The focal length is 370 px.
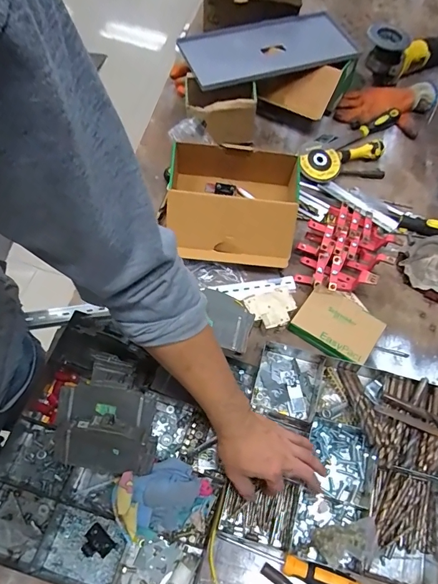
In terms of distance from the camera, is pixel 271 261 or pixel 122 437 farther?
pixel 271 261

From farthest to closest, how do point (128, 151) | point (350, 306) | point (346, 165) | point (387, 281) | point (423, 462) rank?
point (346, 165)
point (387, 281)
point (350, 306)
point (423, 462)
point (128, 151)

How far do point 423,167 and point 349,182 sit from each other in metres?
0.179

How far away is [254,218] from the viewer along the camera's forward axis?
0.723m

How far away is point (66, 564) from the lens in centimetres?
44.8

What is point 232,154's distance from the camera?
736 mm

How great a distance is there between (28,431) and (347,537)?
1.597ft

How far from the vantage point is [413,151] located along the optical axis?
89.2 centimetres

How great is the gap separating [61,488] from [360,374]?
0.503 metres

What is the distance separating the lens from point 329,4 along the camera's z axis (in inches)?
43.84

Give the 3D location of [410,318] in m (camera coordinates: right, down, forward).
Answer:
(0.351, 0.055, 0.684)

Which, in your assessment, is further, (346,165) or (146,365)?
(346,165)

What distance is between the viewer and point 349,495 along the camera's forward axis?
0.511m

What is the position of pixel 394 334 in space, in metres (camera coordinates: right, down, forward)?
(0.316, 0.082, 0.669)

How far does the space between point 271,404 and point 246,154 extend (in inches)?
17.74

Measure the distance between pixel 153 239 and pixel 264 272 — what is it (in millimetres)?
431

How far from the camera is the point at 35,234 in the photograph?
0.831ft

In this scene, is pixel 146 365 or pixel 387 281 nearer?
pixel 146 365

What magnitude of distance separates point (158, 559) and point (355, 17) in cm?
127.3

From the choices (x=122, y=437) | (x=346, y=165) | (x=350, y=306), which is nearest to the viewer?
(x=122, y=437)

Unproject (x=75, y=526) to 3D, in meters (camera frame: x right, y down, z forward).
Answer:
(-0.202, 0.329, 0.473)

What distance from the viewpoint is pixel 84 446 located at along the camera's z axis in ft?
1.485

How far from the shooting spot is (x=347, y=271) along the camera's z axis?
2.367 ft
